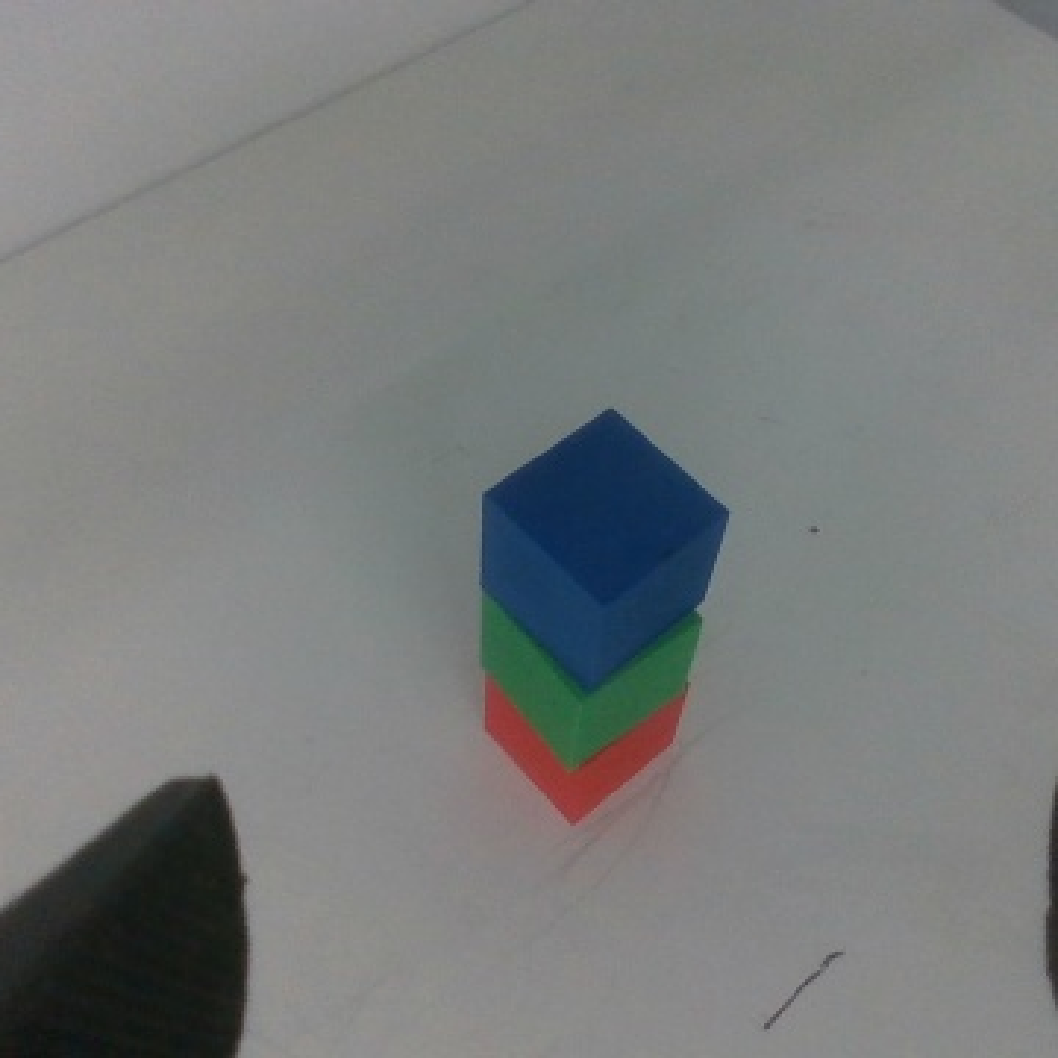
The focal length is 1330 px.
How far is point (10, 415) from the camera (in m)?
0.58
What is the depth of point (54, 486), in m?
0.56
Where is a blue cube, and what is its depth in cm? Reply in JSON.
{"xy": [601, 524], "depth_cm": 35.6}
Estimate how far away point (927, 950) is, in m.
0.46
